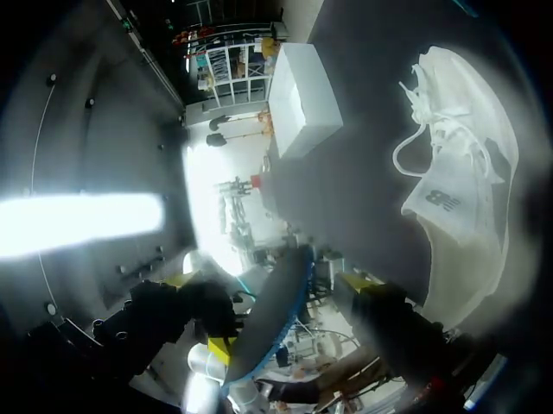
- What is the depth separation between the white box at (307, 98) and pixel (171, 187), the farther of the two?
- Around 3.82m
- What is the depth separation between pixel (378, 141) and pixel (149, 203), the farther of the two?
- Around 2.80m
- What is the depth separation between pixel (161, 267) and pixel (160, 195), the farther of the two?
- Around 0.55m
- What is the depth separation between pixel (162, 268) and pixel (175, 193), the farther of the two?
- Around 1.30m
